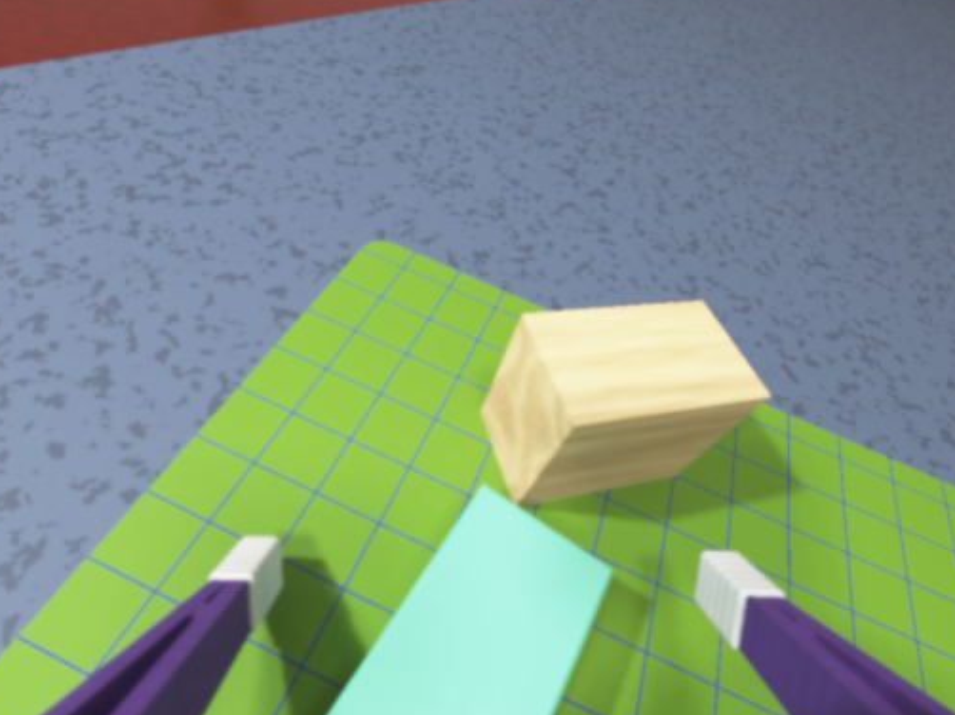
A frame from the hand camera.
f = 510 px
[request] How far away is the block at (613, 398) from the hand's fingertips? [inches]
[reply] approx. 2 in
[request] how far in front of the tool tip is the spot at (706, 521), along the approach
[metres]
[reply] approx. 0.04 m
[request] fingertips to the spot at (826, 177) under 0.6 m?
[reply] yes
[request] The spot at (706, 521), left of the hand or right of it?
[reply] right
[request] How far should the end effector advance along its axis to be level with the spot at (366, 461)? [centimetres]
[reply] approx. 3 cm
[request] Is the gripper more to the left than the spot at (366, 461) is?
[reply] no
